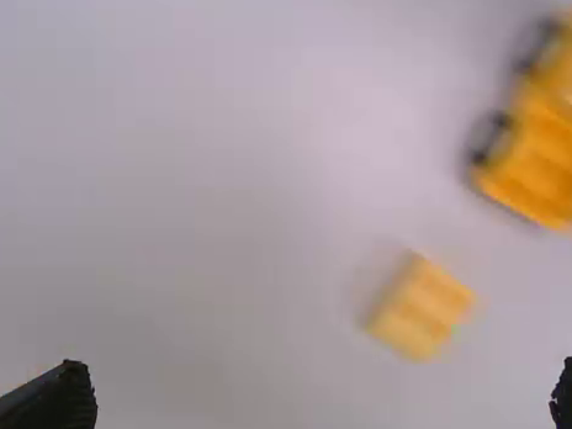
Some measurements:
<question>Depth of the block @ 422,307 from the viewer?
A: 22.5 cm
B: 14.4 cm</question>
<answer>A</answer>
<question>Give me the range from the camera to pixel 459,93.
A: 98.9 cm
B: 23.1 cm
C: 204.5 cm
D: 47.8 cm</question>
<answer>B</answer>
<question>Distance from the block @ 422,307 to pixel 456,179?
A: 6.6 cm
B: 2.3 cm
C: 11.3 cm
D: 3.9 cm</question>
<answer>A</answer>
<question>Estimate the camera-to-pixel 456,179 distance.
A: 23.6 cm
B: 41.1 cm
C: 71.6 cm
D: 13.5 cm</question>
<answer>A</answer>
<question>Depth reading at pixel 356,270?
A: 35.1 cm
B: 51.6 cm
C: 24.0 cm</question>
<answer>C</answer>
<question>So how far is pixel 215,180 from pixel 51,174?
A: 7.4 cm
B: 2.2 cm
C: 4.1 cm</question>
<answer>A</answer>
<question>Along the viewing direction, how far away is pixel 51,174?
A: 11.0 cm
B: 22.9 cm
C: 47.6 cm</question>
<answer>B</answer>
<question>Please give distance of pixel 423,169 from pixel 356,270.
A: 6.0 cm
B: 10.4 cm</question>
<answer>A</answer>
